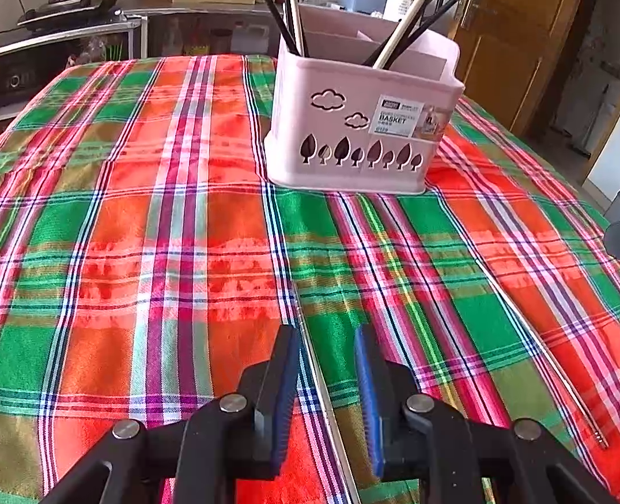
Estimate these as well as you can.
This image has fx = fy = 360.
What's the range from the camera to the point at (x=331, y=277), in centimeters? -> Roughly 22.7 centimeters.
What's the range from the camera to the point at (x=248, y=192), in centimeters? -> Roughly 26.8 centimeters.
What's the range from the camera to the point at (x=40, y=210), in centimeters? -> Roughly 21.7 centimeters.
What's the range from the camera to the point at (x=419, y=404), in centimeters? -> Roughly 7.5 centimeters.
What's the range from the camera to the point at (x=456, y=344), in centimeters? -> Roughly 20.4 centimeters.
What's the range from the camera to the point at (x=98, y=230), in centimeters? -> Roughly 21.5 centimeters.
